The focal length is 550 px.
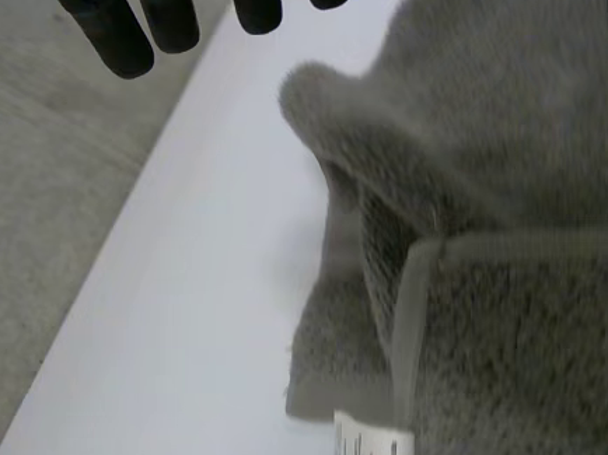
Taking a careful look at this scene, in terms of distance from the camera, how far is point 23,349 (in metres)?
0.583

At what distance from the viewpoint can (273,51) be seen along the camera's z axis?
0.514 metres

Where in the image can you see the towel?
(519,333)

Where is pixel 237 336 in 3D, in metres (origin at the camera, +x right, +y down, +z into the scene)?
(-0.039, 0.064, 0.331)

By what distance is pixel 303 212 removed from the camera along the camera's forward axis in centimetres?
34.4

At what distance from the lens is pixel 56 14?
58.1 centimetres

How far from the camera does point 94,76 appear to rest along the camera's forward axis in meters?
0.607

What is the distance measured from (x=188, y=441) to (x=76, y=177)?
37.9 centimetres

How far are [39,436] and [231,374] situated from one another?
0.278m

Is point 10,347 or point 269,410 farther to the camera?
point 10,347

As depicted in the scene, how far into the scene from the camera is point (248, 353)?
0.315 m

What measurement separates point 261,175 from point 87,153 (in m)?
0.285

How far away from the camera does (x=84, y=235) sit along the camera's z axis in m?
0.611

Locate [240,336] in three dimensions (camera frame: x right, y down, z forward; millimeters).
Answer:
(-37, 64, 330)

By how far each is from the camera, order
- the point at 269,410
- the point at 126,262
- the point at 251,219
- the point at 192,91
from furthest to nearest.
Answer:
the point at 192,91 > the point at 126,262 > the point at 251,219 > the point at 269,410

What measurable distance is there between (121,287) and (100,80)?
0.799 feet

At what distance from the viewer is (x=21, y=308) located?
58.0 cm

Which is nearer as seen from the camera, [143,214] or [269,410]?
[269,410]
